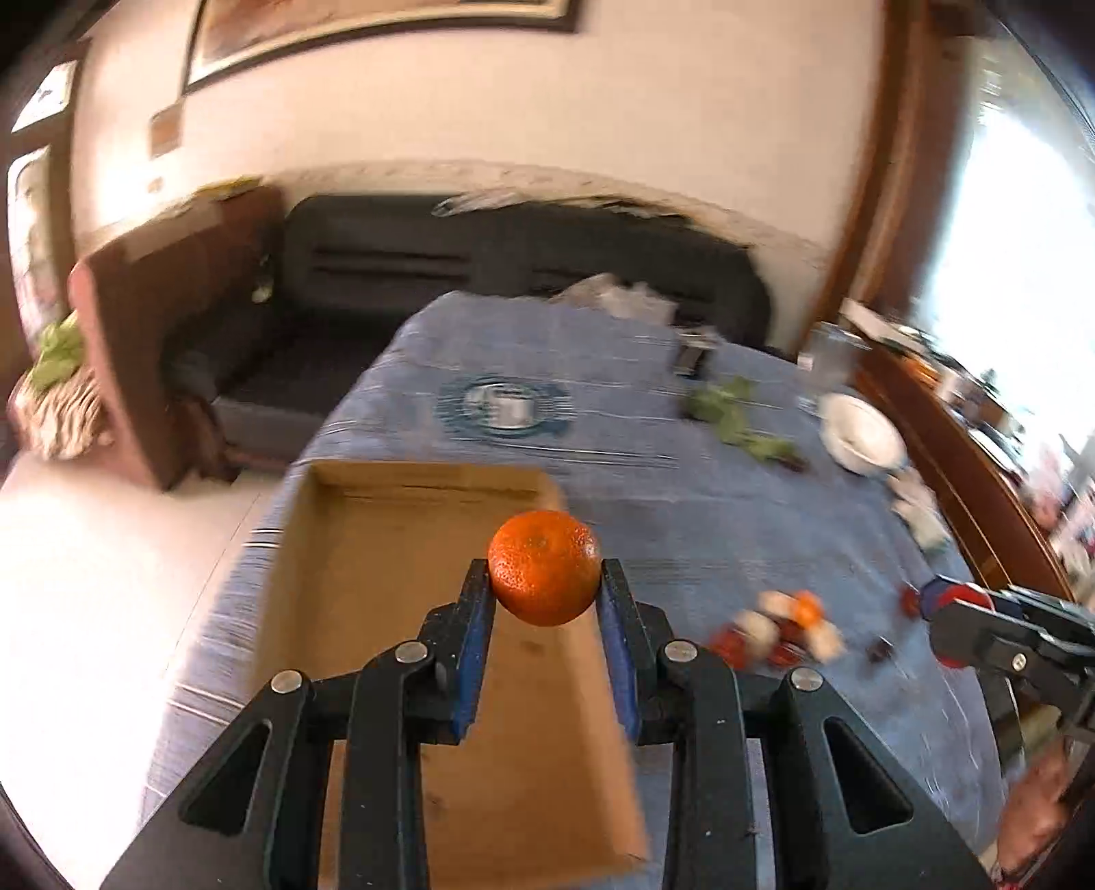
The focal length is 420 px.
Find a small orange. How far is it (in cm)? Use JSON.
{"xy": [541, 557], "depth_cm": 10.8}
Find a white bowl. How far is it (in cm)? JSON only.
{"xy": [861, 440], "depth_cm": 53.2}
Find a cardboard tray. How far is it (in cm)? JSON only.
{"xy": [534, 802], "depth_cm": 18.5}
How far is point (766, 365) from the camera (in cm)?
70.0
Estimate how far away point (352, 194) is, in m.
1.30
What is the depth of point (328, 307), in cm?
129.5
